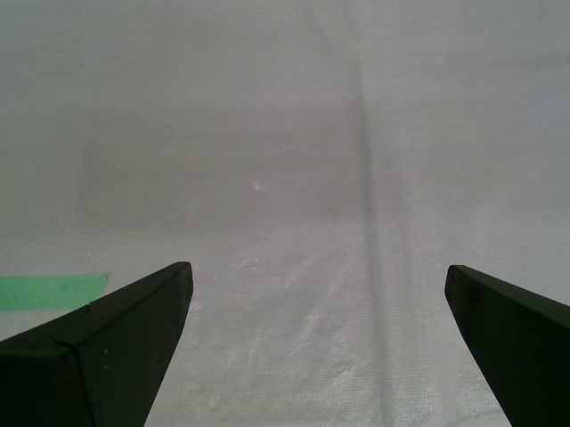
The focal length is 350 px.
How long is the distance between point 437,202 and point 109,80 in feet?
0.745

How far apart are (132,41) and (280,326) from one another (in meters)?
0.207

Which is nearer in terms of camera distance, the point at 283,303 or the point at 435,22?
the point at 283,303

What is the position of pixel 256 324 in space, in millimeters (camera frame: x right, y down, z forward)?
(-21, 64, 202)

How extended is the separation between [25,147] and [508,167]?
31.2cm

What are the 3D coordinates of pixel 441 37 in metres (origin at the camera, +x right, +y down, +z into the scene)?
(0.108, -0.128, 0.246)

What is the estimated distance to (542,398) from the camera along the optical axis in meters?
0.071

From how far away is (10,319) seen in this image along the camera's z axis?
0.191 m

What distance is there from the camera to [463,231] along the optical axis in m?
0.223

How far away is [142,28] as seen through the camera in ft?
0.744

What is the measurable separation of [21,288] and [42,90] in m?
0.122

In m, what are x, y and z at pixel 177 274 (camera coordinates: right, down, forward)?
(-0.031, 0.016, 0.094)

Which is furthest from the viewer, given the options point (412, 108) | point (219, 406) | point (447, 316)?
point (412, 108)

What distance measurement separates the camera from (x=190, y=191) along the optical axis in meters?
0.212

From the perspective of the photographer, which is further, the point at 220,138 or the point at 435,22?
the point at 435,22

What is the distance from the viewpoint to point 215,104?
0.731 feet

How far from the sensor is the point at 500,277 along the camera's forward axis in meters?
0.220

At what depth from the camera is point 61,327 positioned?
0.205 ft

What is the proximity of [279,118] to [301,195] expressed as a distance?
0.174 ft

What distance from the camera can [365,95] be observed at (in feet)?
0.765

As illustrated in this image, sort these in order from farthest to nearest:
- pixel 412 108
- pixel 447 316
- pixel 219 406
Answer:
pixel 412 108, pixel 447 316, pixel 219 406

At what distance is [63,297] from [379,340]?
18.7 centimetres

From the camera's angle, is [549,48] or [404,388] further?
[549,48]
